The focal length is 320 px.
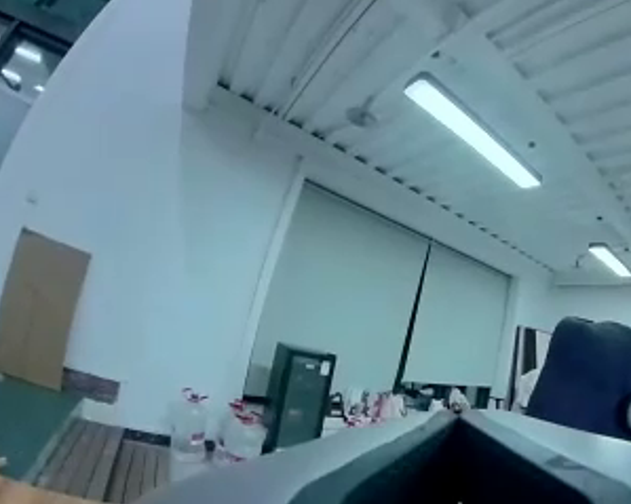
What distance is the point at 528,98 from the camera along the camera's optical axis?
1.525 metres

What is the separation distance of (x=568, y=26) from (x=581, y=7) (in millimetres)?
128

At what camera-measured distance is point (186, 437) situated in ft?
7.970

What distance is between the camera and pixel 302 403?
2.475 meters

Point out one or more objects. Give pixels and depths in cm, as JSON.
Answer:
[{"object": "cloth", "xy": [591, 370], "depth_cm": 12.3}]

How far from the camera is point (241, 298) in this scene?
116.79 inches

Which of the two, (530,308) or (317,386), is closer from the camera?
(317,386)

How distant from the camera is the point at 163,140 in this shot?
2.851 metres

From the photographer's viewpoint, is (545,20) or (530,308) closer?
(545,20)

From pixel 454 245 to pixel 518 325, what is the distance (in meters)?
1.808

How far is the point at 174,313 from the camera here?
2.752 metres

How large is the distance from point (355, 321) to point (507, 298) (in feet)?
8.837

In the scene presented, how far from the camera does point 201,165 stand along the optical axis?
2.953 metres

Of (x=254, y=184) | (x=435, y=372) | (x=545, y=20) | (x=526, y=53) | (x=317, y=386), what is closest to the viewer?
(x=545, y=20)

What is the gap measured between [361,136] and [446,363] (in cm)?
303.7

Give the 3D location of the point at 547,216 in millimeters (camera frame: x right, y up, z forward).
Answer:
(2525, 432, 2872)

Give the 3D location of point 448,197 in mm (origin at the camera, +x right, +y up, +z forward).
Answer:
(1472, 649, 3388)

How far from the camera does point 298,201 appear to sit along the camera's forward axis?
11.047 ft
